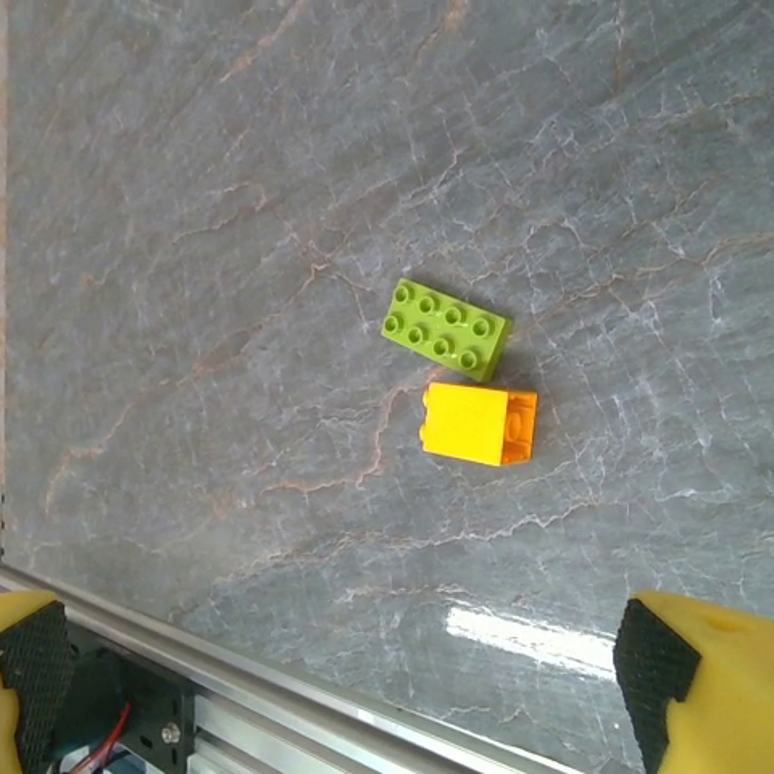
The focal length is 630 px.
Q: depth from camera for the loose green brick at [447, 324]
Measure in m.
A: approximately 0.301 m
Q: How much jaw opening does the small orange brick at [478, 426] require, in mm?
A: approximately 32 mm
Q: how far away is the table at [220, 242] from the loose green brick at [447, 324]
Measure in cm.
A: approximately 19.9 cm
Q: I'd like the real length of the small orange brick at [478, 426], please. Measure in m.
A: approximately 0.049 m
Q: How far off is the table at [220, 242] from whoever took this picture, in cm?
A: approximately 43.3 cm
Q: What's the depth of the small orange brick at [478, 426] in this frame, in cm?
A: approximately 26.9 cm
